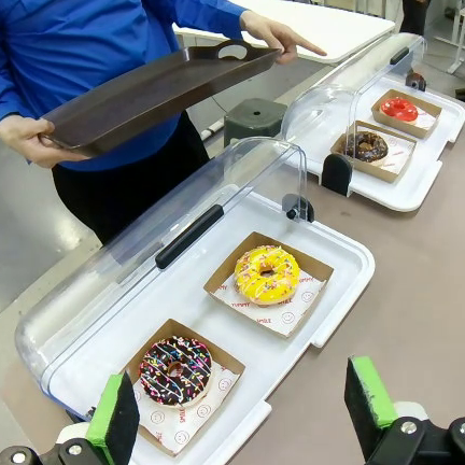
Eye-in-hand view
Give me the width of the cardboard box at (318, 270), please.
approx. 142mm

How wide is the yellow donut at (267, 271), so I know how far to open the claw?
approx. 89mm

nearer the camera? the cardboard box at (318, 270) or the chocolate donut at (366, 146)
the cardboard box

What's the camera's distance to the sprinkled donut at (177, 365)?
approx. 464mm

